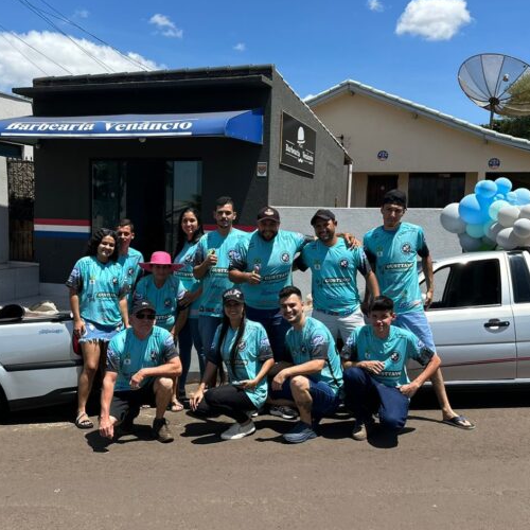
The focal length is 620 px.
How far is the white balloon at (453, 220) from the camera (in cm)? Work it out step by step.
Edge pixels: (454, 202), (454, 234)
True span: about 36.6 cm
Apparent span = 234 - 202 = 32 px
Distance from the camera = focal length * true span / apparent span = 620 * 36.6 / 32 = 709.1 cm
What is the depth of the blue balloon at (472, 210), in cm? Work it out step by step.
Edge pixels: (471, 193), (471, 224)
True span: about 33.5 cm
Apparent span = 224 - 193 = 31 px
Distance from the camera = focal length * true span / apparent span = 620 * 33.5 / 31 = 670.0 cm
